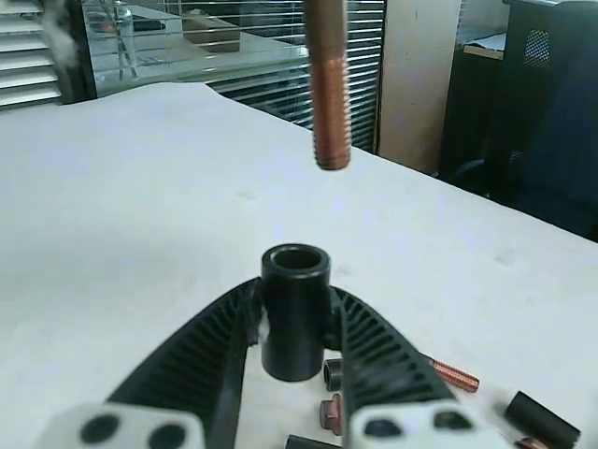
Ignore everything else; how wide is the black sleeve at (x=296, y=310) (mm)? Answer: 19 millimeters.
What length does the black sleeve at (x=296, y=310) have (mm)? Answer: 42 millimeters.
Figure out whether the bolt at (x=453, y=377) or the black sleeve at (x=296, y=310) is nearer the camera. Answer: The black sleeve.
